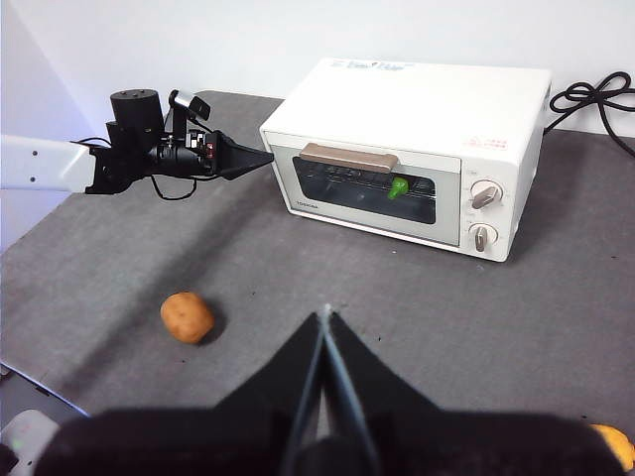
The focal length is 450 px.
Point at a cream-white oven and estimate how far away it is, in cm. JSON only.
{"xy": [427, 94], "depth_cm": 62.6}
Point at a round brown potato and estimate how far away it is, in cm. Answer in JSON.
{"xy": [187, 315], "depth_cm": 62.7}
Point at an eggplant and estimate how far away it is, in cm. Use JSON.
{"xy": [397, 187], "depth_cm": 61.6}
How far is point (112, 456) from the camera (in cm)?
5.2
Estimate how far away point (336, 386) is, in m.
0.098
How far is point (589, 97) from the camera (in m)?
0.750
